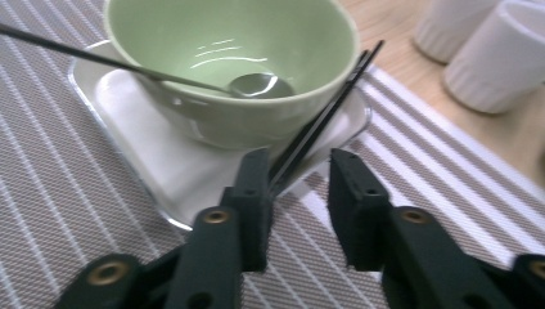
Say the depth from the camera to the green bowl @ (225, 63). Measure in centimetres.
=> 19.4 centimetres.
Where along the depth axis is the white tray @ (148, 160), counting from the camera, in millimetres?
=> 158 millimetres.
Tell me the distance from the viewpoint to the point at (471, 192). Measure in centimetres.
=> 18.8 centimetres.
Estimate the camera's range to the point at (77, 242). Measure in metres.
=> 0.129 metres.
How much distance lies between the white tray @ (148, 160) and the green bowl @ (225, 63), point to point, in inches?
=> 3.3 inches.
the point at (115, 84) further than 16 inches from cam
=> Nope.
